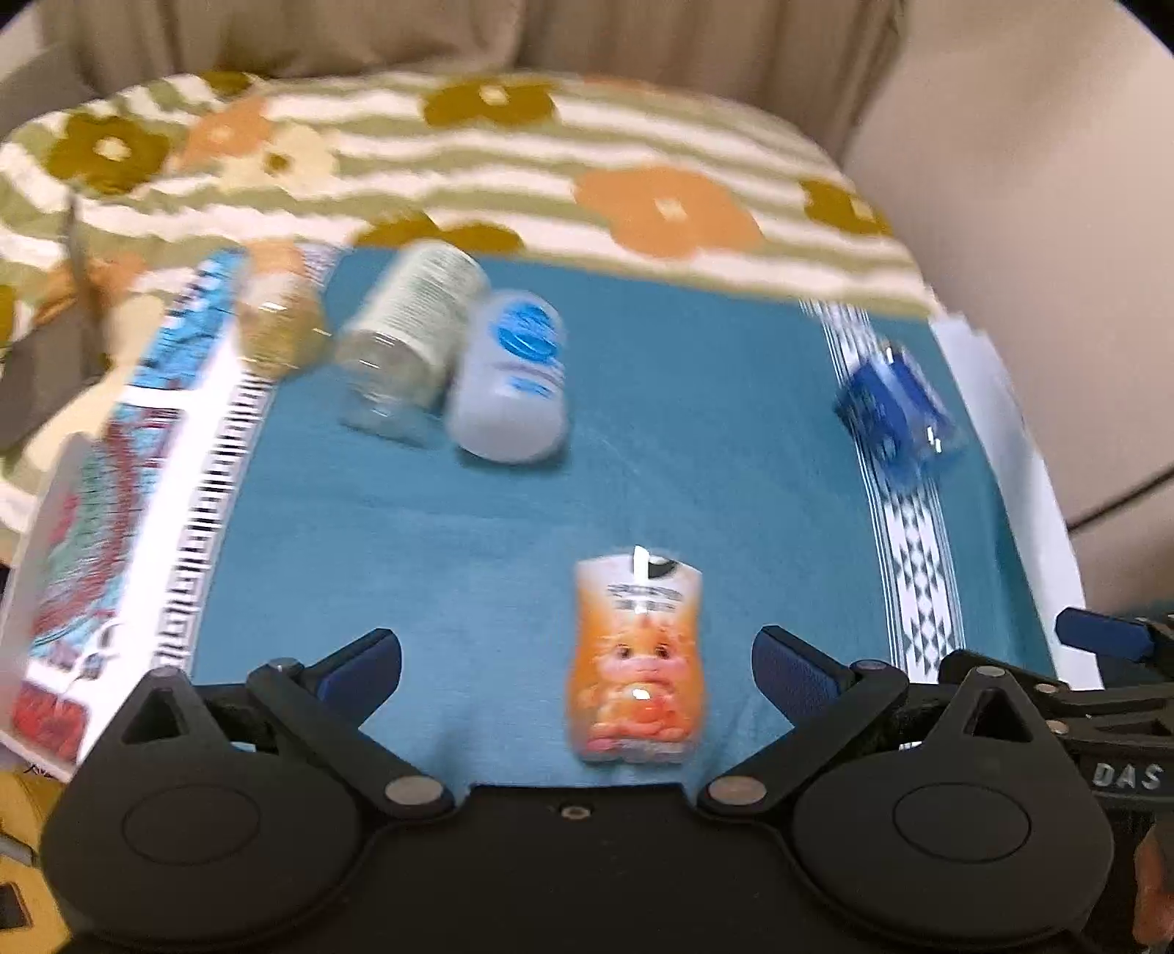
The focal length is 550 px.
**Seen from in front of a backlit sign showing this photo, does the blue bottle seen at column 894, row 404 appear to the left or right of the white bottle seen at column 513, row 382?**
right

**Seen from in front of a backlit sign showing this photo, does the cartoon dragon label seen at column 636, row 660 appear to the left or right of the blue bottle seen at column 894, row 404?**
left

